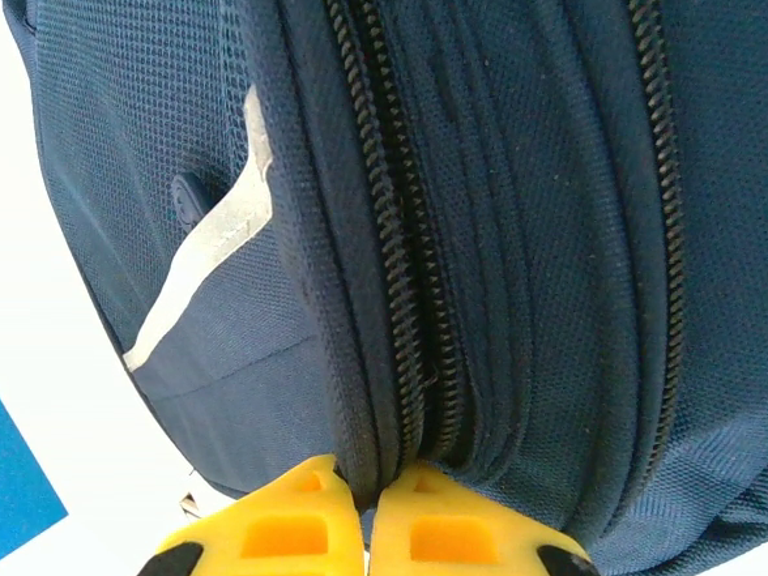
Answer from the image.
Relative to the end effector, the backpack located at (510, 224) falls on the right.
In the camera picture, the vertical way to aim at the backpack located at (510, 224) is up.
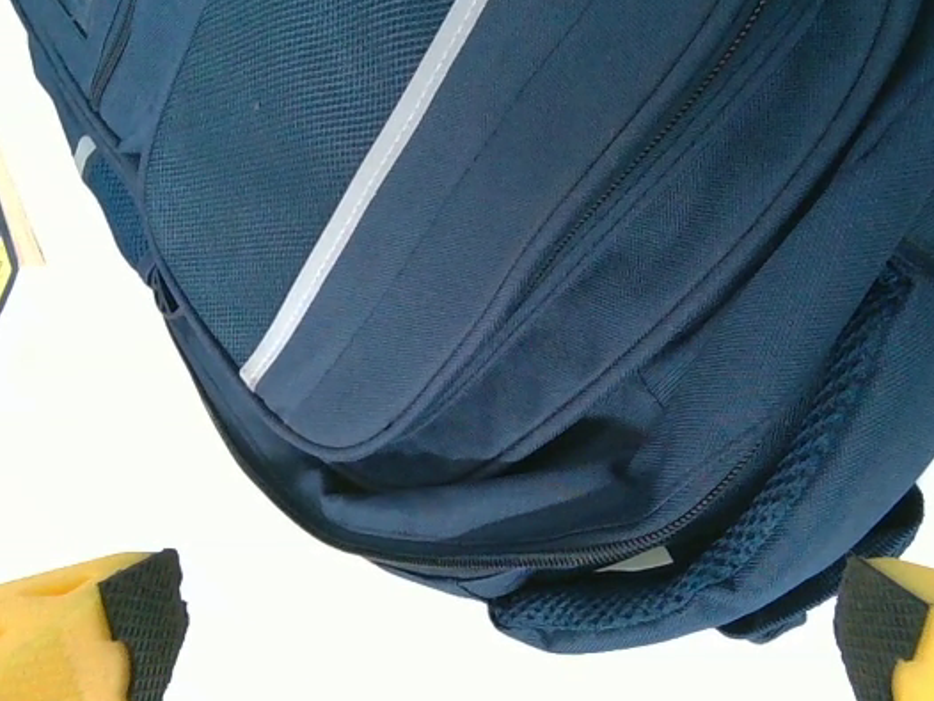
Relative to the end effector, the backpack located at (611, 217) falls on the right.
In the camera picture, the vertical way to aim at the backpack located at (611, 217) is up.
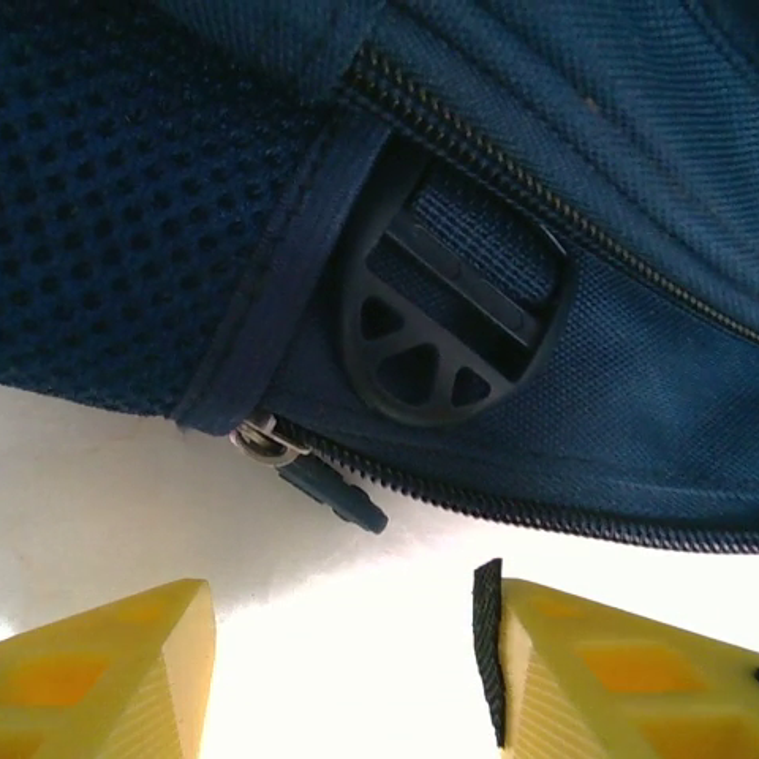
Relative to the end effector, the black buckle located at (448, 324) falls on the right.
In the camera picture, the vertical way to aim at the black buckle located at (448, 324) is up.
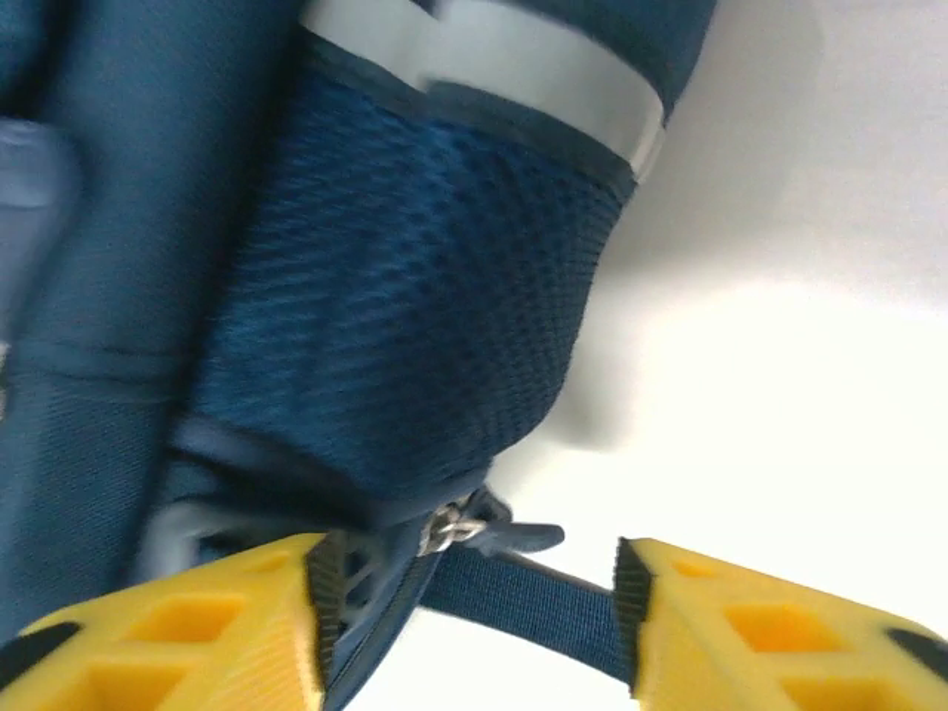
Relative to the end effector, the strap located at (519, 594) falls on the right.
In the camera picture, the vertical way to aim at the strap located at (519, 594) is down.
